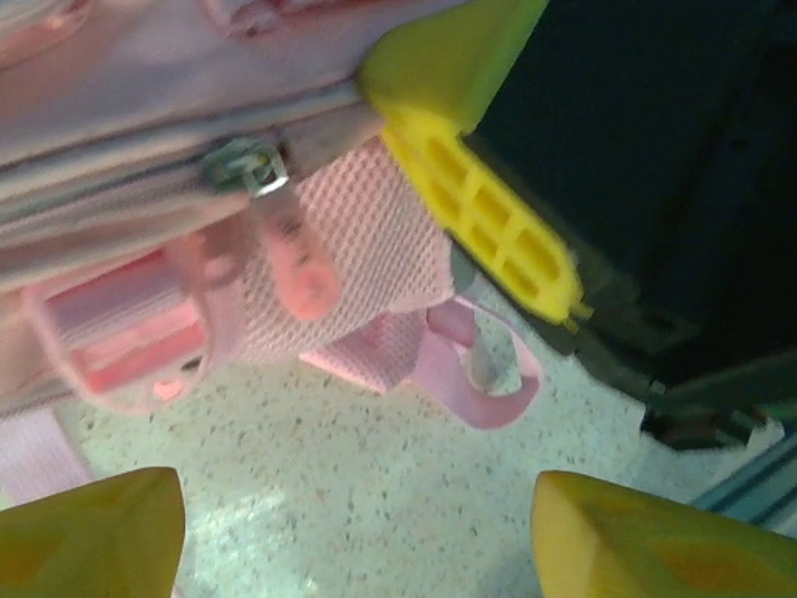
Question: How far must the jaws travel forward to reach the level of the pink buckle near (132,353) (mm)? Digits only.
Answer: 39

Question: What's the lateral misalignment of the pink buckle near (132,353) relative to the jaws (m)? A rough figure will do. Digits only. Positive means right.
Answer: -0.05

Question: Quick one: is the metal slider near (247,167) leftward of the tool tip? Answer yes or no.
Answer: yes

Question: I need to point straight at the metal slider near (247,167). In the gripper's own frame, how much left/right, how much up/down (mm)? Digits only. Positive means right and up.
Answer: (-21, 40)

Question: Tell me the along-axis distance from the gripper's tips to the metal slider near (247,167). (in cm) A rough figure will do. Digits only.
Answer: 5

